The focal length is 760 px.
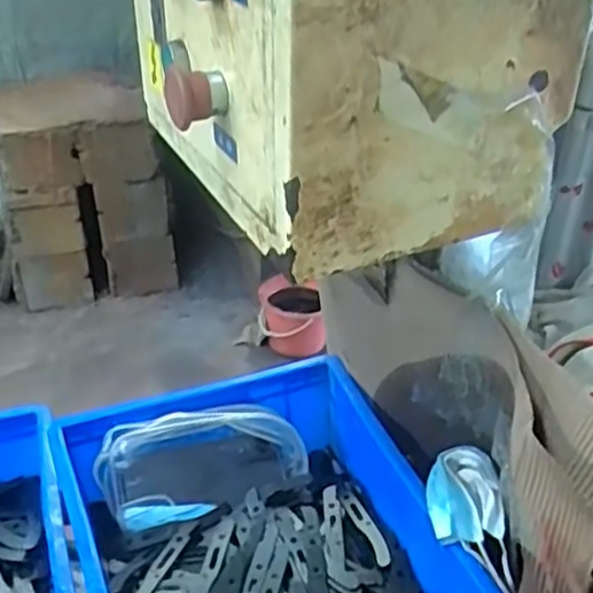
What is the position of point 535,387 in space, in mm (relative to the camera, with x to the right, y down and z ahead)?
(166, 63, 521)

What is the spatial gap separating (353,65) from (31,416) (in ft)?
1.828

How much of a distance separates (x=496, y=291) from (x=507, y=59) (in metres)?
0.182

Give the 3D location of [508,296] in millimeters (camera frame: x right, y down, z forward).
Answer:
(157, 0, 556)

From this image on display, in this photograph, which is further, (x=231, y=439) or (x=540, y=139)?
(x=231, y=439)

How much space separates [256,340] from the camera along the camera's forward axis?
2.222 metres

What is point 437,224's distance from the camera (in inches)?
19.14

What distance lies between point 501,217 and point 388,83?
141 mm

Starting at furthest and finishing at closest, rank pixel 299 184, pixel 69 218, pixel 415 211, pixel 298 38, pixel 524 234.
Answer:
pixel 69 218, pixel 524 234, pixel 415 211, pixel 299 184, pixel 298 38

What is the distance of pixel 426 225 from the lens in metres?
0.483

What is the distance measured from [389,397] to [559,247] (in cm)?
22.7

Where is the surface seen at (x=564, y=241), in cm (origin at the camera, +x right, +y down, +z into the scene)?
(22.1, -4.5, 61.8)

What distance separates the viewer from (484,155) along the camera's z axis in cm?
47.4

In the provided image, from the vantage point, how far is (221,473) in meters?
0.814

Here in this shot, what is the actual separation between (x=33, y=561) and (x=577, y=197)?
57.5cm

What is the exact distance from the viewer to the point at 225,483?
81.4 cm

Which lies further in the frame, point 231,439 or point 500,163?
point 231,439

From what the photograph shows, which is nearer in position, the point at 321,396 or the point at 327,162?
the point at 327,162

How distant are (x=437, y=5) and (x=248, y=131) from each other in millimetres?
134

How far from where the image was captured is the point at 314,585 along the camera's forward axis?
0.659m

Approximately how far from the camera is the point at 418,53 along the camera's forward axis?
42.1 cm

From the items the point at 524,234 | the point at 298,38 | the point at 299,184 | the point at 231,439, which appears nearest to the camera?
the point at 298,38

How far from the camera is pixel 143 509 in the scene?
0.750 metres
